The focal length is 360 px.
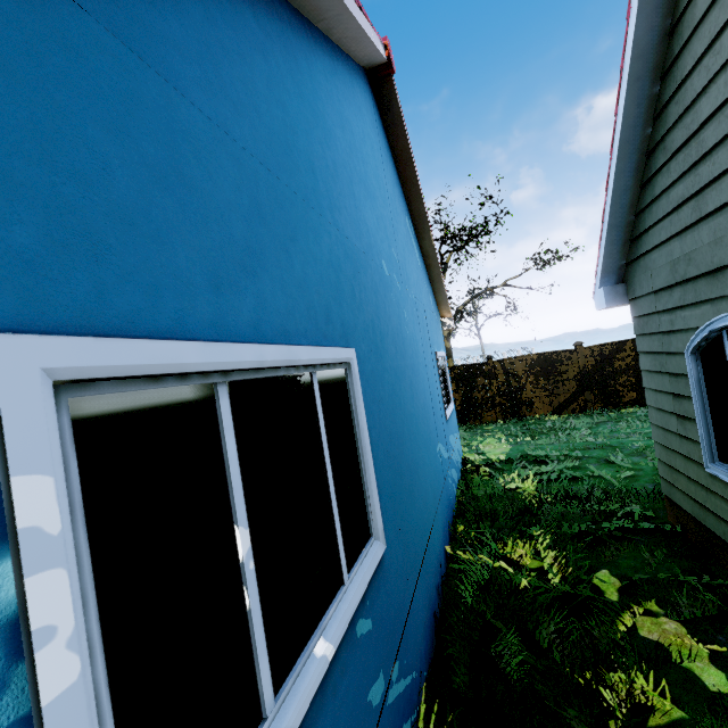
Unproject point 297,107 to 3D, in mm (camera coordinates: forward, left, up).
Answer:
(2318, 424, 1634)

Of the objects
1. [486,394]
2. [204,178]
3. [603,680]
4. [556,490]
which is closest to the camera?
[204,178]

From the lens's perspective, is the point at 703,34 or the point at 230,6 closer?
the point at 230,6

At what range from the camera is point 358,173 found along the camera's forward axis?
3.60 metres

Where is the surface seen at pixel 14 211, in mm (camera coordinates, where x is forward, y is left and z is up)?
(746, 717, 314)

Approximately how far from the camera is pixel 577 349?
13062 mm

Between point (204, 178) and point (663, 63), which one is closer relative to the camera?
point (204, 178)

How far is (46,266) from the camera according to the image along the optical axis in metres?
0.79

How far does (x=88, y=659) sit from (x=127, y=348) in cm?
66

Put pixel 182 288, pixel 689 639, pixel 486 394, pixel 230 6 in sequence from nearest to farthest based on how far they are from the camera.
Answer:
1. pixel 182 288
2. pixel 230 6
3. pixel 689 639
4. pixel 486 394

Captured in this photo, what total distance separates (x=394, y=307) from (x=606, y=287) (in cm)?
339

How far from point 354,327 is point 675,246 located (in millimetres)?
3710

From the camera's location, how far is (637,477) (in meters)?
6.91

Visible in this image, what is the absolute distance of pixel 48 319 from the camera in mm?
774

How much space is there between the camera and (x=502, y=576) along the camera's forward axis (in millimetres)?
4309

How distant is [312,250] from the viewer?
2188mm

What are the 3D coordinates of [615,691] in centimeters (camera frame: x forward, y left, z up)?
(284, -197, -255)

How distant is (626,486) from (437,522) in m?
4.25

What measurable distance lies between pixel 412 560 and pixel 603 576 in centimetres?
261

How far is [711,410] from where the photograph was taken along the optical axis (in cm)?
377

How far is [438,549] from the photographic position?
4453mm

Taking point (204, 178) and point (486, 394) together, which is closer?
point (204, 178)

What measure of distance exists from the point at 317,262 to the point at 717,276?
3.62 m
